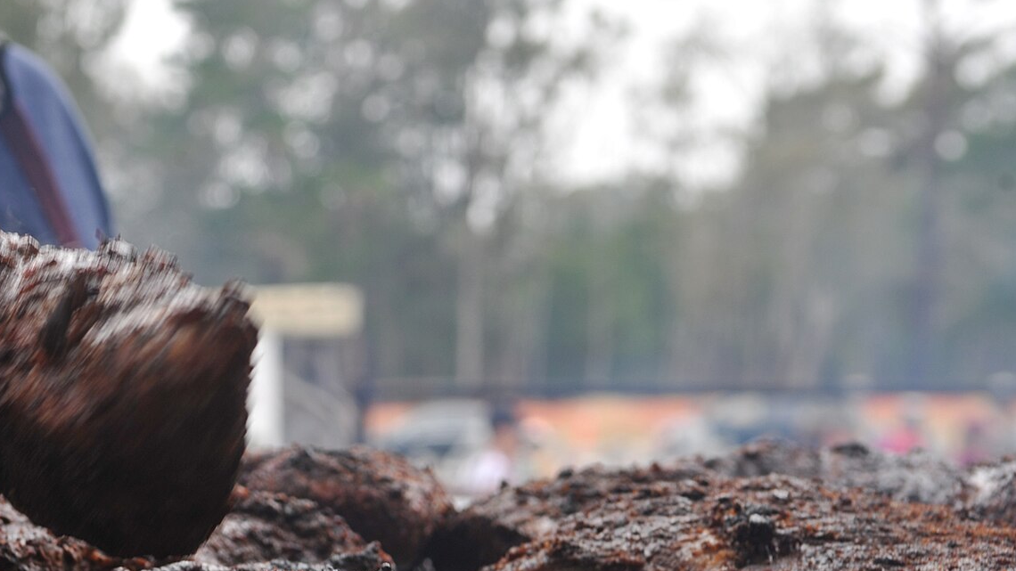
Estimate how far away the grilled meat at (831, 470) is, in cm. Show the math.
Opposite edges: (699, 461), (960, 495)
Physical size ≈ 10.3 cm
Size in the image = sqrt((960 - 699)^2 + (495 - 461)^2) = 263 px
Focal length ≈ 1840 px
Depth = focal length * physical size / size in the image = 1840 * 10.3 / 263 = 72.1 cm
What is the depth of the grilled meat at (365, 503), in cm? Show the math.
Opposite edges: (245, 456), (422, 550)
Physical size ≈ 7.6 cm
Size in the image = sqrt((422 - 245)^2 + (550 - 456)^2) = 200 px
Depth = focal length * physical size / size in the image = 1840 * 7.6 / 200 = 69.9 cm
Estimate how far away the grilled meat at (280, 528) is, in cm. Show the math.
Opposite edges: (198, 548), (367, 544)
Physical size ≈ 5.9 cm
Size in the image = sqrt((367 - 198)^2 + (548 - 544)^2) = 169 px
Depth = focal length * physical size / size in the image = 1840 * 5.9 / 169 = 64.2 cm
